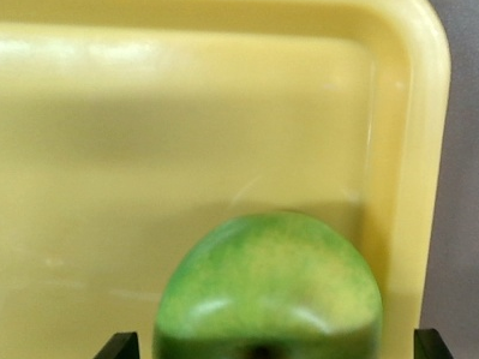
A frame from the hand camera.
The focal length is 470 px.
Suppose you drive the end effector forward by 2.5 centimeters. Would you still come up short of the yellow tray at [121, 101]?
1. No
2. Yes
2. Yes
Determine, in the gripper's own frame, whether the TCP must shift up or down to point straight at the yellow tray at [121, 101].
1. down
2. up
2. up
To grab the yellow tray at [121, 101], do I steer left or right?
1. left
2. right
1. left
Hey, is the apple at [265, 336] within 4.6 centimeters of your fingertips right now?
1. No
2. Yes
2. Yes
